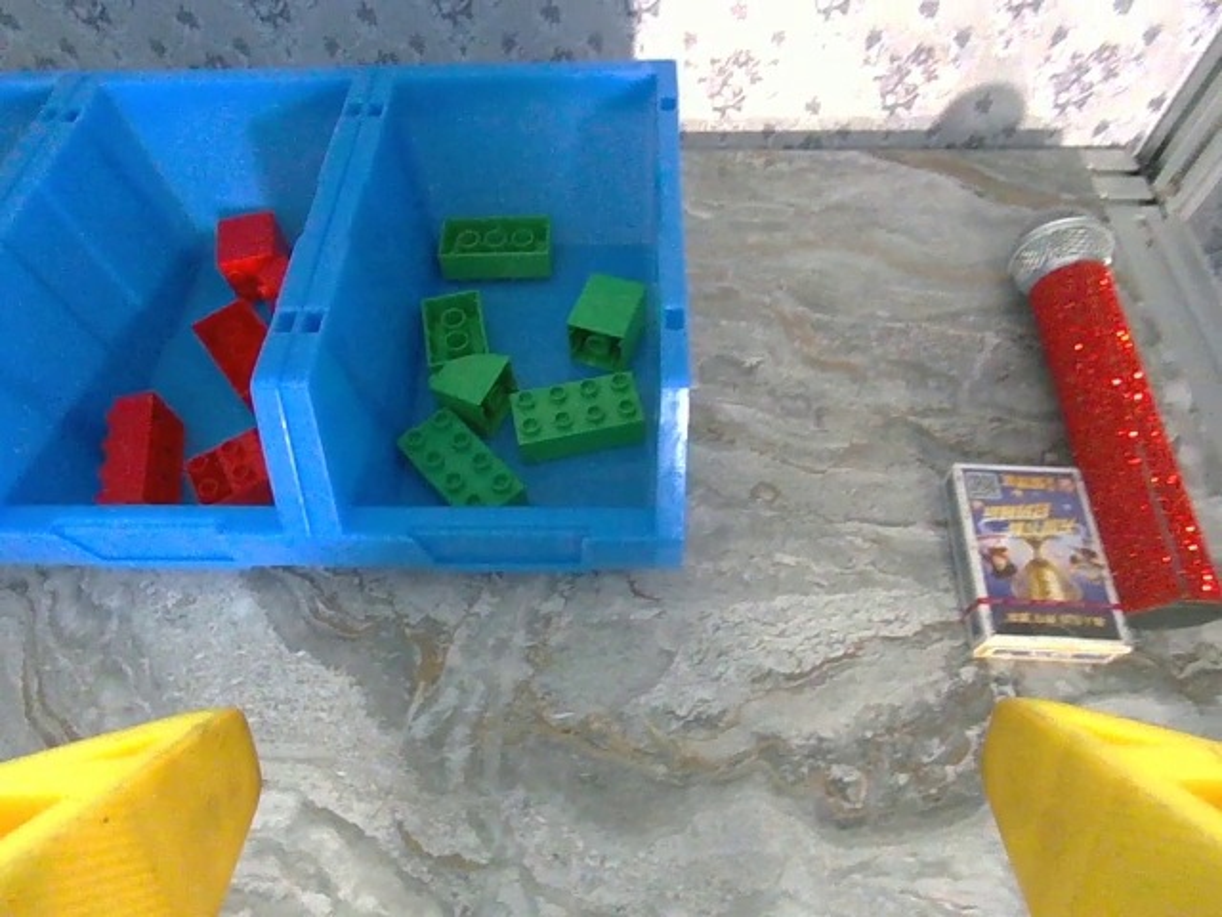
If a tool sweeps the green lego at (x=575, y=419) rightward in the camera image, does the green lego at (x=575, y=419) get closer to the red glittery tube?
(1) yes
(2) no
1
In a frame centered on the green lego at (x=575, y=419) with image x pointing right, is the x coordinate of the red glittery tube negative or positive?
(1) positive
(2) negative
1
